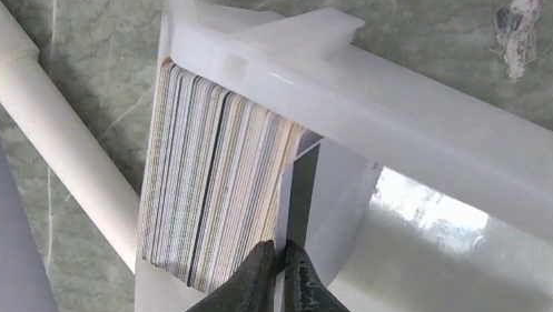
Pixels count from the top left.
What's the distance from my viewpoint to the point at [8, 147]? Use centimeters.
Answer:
Approximately 29.7 centimeters
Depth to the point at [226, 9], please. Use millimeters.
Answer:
Approximately 193 millimeters
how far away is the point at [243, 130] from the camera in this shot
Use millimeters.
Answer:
Approximately 139 millimeters
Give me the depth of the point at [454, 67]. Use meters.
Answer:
Approximately 0.165 meters
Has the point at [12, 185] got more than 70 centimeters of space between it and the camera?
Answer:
No
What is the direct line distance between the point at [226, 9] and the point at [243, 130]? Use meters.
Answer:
Approximately 0.074 meters
